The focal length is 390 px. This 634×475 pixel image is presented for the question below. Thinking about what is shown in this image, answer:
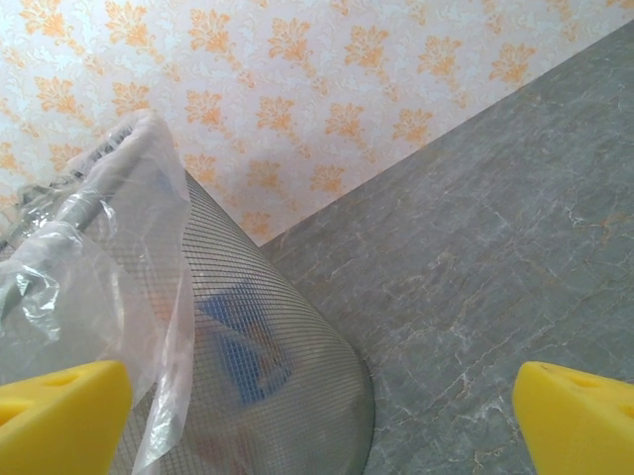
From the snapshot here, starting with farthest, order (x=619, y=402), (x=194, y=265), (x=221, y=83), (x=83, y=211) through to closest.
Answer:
1. (x=221, y=83)
2. (x=194, y=265)
3. (x=83, y=211)
4. (x=619, y=402)

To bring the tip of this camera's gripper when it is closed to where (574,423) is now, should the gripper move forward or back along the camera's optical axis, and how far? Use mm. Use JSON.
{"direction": "back", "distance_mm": 20}

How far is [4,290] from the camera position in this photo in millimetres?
141

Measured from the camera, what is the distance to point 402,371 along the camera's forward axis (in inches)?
13.41

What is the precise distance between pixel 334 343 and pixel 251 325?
0.360ft

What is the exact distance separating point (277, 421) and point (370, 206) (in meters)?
0.335

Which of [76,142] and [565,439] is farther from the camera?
[76,142]

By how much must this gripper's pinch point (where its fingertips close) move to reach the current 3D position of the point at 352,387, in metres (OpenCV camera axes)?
(0.026, 0.094, 0.233)

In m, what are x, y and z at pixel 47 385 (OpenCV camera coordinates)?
(-0.055, 0.030, 0.076)

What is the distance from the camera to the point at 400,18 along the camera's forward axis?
0.454 metres

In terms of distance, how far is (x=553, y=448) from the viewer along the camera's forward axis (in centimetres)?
8.0

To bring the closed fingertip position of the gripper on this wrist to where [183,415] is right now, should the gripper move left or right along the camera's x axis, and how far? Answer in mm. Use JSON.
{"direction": "left", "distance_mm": 63}

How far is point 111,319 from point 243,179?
0.439 m

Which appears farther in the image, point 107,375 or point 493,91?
point 493,91

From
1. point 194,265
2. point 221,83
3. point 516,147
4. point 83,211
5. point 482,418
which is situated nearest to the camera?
point 83,211

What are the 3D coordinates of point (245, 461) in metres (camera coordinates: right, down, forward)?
(-0.047, 0.140, 0.236)

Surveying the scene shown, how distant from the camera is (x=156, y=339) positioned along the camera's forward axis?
0.174 meters

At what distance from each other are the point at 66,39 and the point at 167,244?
16.56 inches

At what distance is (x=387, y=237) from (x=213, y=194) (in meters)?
0.286

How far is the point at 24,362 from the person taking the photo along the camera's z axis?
5.34 inches

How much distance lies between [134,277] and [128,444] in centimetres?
7.7

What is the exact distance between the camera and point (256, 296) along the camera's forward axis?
27.7cm

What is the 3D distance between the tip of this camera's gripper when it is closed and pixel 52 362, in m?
0.112

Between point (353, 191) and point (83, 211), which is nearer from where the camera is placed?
point (83, 211)

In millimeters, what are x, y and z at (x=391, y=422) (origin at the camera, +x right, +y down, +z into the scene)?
(58, 155, 316)

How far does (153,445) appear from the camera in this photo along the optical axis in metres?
0.169

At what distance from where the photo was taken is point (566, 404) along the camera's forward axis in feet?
0.247
